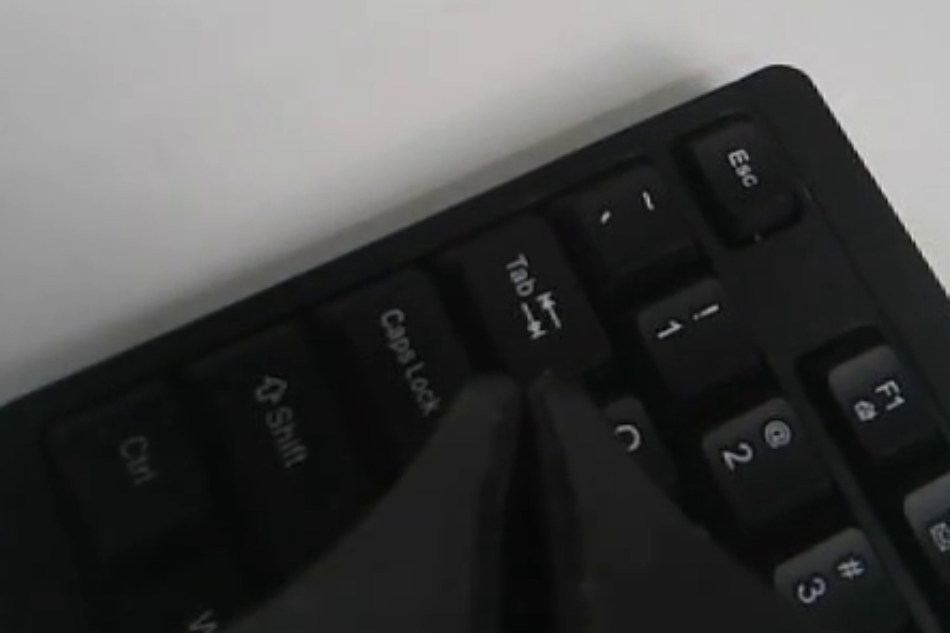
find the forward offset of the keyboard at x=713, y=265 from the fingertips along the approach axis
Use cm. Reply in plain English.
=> In the gripper's forward direction, the gap from the tips to the keyboard at x=713, y=265 measures 4.3 centimeters.
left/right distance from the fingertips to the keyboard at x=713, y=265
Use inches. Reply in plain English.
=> In the left-right direction, the keyboard at x=713, y=265 is displaced from the claw by 1.2 inches to the right.
